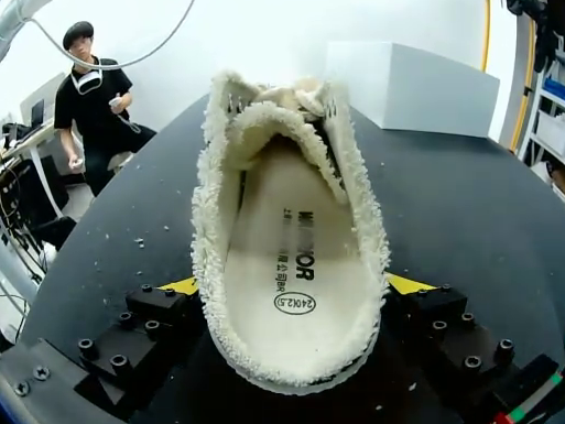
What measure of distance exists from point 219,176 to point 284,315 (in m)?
0.062

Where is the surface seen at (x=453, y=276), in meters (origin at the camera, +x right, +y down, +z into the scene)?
(0.112, 0.046, 0.120)

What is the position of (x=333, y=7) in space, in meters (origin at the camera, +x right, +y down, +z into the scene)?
(0.290, -1.266, 1.000)

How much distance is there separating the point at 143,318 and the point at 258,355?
0.043 metres

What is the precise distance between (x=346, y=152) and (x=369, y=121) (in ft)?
1.002

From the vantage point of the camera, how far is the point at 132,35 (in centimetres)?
103.3

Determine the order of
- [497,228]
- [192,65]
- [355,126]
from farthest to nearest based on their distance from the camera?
[192,65]
[355,126]
[497,228]

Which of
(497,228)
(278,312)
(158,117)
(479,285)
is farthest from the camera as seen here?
(158,117)

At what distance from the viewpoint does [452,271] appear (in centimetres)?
12.4

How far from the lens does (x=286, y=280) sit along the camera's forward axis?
10.1 centimetres

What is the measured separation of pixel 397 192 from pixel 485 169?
189mm

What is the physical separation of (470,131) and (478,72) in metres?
0.126

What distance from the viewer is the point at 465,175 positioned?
0.219 meters

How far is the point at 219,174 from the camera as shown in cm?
9.3

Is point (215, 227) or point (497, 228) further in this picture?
point (497, 228)

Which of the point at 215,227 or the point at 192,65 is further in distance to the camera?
the point at 192,65

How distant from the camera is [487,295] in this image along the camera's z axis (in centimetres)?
10.2

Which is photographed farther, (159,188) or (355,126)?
(355,126)

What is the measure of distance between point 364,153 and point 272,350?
24.1 cm

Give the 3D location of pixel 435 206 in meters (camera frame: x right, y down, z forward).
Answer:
(0.138, -0.003, 0.178)

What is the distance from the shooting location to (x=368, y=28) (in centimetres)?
106.0

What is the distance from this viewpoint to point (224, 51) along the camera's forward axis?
3.976ft

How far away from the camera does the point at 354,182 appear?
9.7 centimetres
